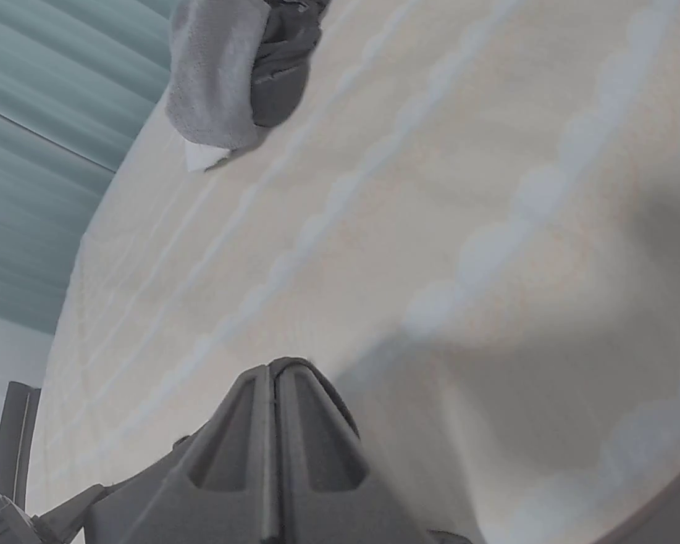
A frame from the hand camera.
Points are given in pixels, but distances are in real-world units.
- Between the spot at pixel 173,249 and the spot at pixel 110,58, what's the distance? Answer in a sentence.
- It's about 51.5 in.
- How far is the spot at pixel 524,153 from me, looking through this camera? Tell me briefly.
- Close to 4.4 in.
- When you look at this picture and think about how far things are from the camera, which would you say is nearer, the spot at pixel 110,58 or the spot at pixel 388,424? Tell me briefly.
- Closer: the spot at pixel 388,424
